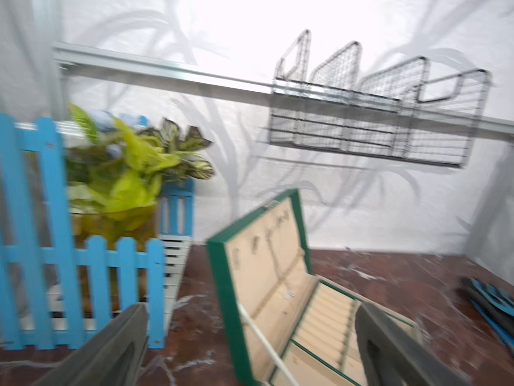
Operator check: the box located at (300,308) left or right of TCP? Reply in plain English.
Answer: From the hand's current position, the box located at (300,308) is to the right.
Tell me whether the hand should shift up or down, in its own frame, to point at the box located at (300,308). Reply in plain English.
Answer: For pointing at the box located at (300,308), the required vertical shift in the gripper frame is down.
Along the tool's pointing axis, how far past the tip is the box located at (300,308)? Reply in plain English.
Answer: The fingertips would draw level with the box located at (300,308) after a forward move of 6.7 inches.
